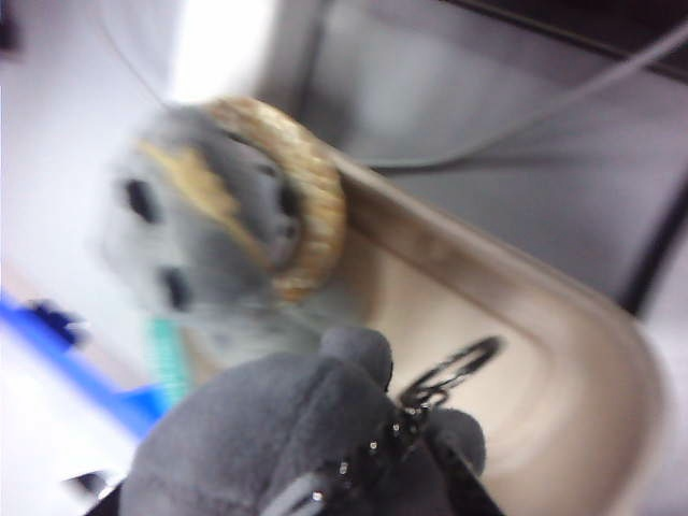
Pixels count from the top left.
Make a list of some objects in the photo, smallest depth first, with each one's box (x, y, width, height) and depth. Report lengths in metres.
- gray plush toy: [90, 328, 411, 188], 0.076 m
- gray plush toy: [102, 99, 256, 270], 0.135 m
- gray cable: [361, 18, 327, 156], 0.135 m
- teal plastic object: [148, 318, 44, 90], 0.153 m
- beige plastic tray: [332, 152, 332, 364], 0.177 m
- gray cable: [91, 0, 77, 109], 0.258 m
- blue plastic object: [0, 291, 166, 148], 0.285 m

